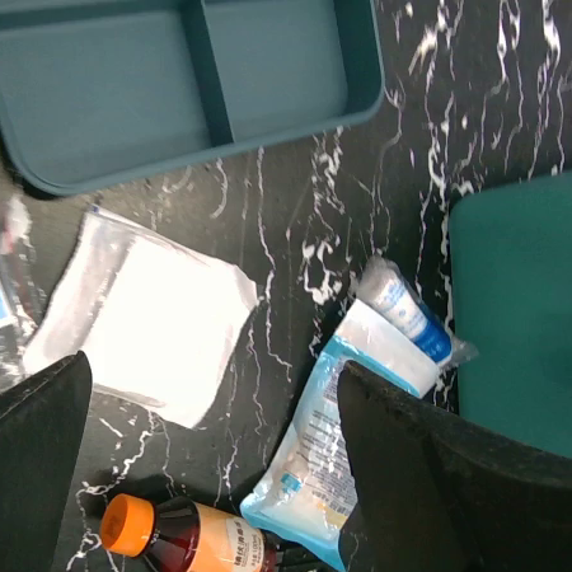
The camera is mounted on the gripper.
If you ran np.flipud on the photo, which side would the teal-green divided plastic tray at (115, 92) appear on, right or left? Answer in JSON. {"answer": "left"}
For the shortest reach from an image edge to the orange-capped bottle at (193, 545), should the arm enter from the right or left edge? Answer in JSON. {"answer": "left"}
